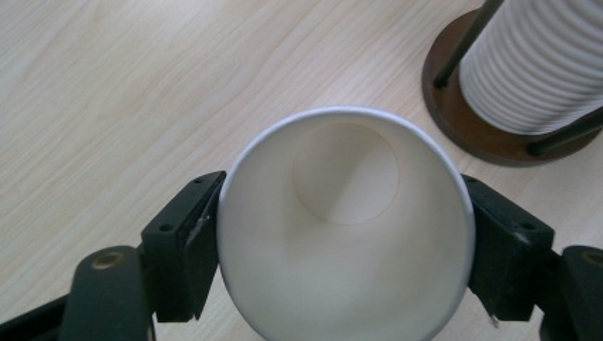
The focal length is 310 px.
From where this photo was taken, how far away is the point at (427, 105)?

0.191 m

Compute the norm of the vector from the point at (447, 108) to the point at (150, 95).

0.190 m

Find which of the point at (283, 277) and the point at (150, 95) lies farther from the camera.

The point at (150, 95)

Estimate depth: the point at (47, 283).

0.179 m

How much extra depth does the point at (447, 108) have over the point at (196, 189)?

0.099 m

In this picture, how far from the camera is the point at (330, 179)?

0.118 m

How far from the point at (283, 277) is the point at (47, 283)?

0.169 m

